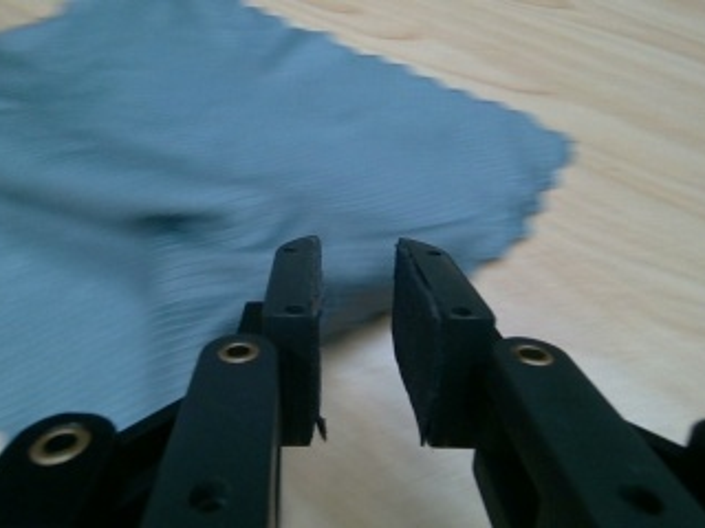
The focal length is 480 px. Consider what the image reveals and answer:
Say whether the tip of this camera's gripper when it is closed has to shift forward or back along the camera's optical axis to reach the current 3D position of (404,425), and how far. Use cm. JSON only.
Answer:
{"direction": "forward", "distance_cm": 2.2}

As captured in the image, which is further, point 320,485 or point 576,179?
point 576,179

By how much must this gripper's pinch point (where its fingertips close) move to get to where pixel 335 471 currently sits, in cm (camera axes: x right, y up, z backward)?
(-0.5, -4.9, -1.5)

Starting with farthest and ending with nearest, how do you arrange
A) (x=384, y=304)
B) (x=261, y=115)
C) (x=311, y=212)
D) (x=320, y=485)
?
1. (x=261, y=115)
2. (x=311, y=212)
3. (x=384, y=304)
4. (x=320, y=485)

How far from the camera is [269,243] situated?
163 mm

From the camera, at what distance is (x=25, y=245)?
0.160 m

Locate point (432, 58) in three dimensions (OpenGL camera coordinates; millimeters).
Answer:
(35, 91, -214)

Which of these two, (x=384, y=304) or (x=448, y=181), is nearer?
(x=384, y=304)

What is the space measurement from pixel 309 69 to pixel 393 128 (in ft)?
0.165

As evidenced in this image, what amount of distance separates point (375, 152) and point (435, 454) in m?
0.110

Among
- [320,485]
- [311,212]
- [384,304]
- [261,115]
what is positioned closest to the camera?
[320,485]

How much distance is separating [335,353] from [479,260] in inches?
2.26

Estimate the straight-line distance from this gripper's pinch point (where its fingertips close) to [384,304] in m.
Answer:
0.035

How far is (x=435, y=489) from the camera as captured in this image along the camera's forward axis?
4.98 inches

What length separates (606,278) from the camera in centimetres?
16.0

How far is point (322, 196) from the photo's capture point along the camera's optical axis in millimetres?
174

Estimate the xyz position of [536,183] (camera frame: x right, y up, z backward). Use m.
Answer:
(0.067, 0.029, -0.179)

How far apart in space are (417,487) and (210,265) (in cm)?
9.0

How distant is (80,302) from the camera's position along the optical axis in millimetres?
149

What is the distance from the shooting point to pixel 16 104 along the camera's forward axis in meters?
0.192

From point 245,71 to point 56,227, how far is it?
103 millimetres

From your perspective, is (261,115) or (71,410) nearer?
(71,410)

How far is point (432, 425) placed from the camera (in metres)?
0.077

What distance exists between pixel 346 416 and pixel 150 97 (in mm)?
156

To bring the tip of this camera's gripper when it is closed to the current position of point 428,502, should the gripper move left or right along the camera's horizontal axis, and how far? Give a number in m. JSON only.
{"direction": "right", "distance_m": 0.019}

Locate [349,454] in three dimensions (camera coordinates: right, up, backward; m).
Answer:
(-0.001, -0.052, -0.130)

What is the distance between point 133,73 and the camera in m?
0.206
